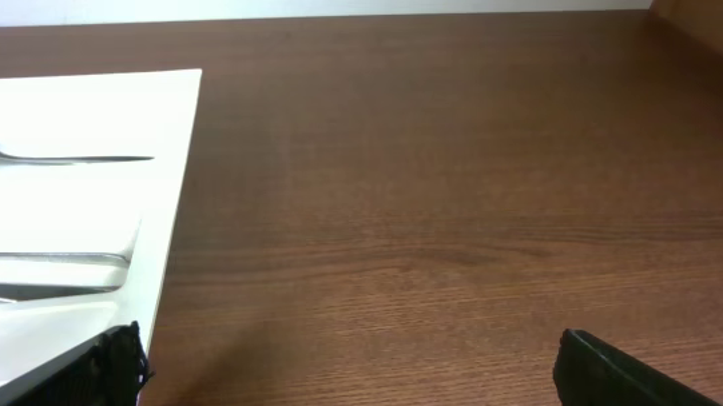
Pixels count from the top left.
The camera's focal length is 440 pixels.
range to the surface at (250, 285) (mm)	270
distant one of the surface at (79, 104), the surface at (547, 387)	surface at (79, 104)
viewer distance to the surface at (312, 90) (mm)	438
